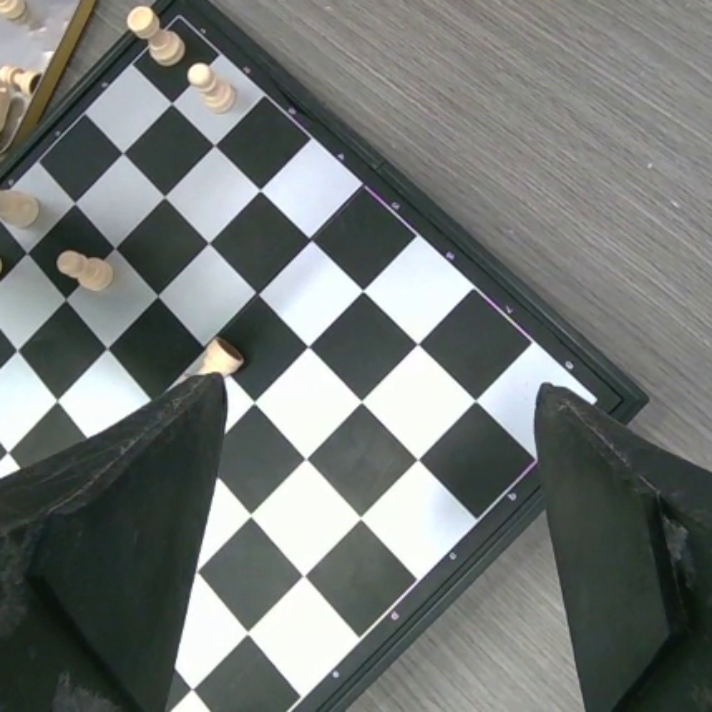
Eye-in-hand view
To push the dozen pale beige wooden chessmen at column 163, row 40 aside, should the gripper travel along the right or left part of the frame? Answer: left
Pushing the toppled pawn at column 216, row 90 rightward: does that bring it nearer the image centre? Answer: yes
